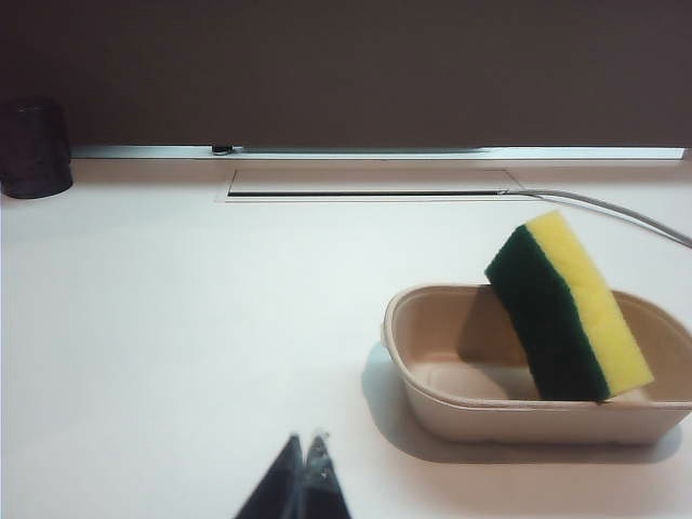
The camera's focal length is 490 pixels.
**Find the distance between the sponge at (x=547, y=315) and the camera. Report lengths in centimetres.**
27.9 cm.

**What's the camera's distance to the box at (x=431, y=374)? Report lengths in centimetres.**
Looks like 33.0 cm.

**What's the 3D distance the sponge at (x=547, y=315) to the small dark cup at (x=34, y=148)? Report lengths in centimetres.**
Around 55.9 cm, point to point.

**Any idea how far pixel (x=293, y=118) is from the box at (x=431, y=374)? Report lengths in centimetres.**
About 44.6 cm apart.

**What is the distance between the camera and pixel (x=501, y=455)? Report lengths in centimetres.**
Approximately 27.6 cm.

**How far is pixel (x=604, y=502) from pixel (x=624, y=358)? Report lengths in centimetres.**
I'd say 7.6 cm.

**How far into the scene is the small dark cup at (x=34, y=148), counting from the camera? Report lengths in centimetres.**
That's 54.7 cm.

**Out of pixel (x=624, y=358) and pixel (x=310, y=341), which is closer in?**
Pixel (x=624, y=358).

